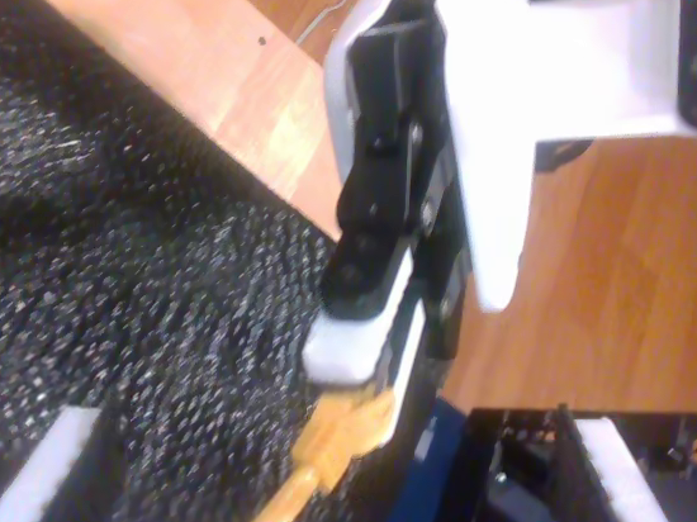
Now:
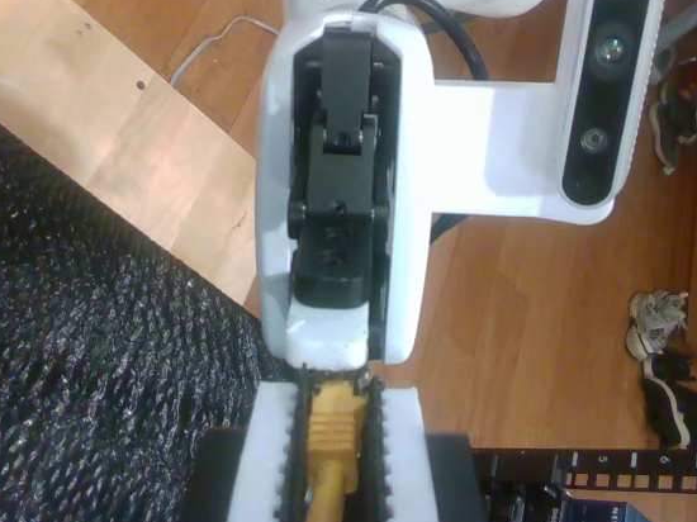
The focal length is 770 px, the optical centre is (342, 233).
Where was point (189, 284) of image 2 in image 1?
[305, 232]
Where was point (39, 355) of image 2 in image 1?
[167, 292]
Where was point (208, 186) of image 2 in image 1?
[326, 141]
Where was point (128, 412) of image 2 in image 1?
[248, 352]
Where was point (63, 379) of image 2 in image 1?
[189, 316]
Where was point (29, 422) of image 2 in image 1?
[157, 356]
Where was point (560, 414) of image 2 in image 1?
[688, 398]
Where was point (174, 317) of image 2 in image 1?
[291, 263]
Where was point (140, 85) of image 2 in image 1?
[261, 41]
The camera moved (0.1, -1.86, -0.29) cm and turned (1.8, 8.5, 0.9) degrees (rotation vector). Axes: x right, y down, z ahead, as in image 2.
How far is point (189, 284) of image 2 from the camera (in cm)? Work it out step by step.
Match in image 1: (305, 232)
Lens distortion: small
Without the rotation = (305, 232) rotated by (-1.8, -8.5, -0.9) degrees = (189, 258)
Disparity in y = 258 - 284 = -26 px
Pixels from centre = 258 - 233 = 25 px
Depth = (focal length × move down - pixels from centre × move ahead) / disparity = (770 × (-1.86) - 25 × (-0.29)) / (-26) = (-1432.2 - (-7.25)) / (-26) = -1424.95 / (-26) = 54.8 cm
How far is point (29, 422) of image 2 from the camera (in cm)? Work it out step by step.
Match in image 1: (157, 356)
Lens distortion: small
Without the rotation = (157, 356) rotated by (-1.8, -8.5, -0.9) degrees = (32, 392)
Disparity in y = 392 - 422 = -30 px
Pixels from centre = 392 - 233 = 159 px
Depth = (focal length × move down - pixels from centre × move ahead) / disparity = (770 × (-1.86) - 159 × (-0.29)) / (-30) = (-1432.2 - (-46.11)) / (-30) = -1386.09 / (-30) = 46.2 cm
